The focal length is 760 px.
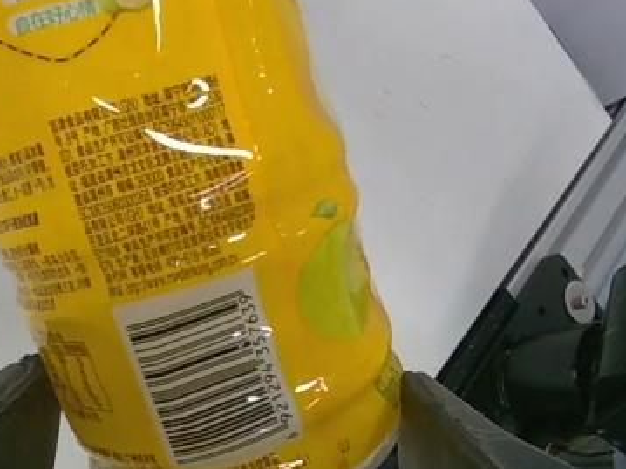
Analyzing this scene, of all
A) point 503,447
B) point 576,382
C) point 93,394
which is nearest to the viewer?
point 503,447

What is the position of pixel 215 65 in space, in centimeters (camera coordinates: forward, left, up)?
(11.5, 1.5, 2.5)

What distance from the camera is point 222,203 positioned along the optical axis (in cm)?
11.7

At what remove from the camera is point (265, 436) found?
0.400 ft

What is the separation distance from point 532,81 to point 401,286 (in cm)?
21.9

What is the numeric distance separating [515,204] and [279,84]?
42.9 centimetres

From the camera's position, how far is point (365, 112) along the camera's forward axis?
46.9 cm

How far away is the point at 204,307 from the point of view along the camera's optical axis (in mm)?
117

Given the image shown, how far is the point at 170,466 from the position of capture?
122 mm

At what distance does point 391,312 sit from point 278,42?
0.33 meters

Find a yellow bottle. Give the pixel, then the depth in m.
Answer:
(147, 133), 0.113 m

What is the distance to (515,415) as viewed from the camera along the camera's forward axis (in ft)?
1.48

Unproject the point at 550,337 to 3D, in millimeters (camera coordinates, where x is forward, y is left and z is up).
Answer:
(442, -135, -60)

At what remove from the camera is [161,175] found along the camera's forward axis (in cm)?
11.4

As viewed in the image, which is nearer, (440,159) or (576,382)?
(576,382)

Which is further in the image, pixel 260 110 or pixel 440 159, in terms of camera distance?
pixel 440 159

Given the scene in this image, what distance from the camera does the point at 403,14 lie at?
515 millimetres
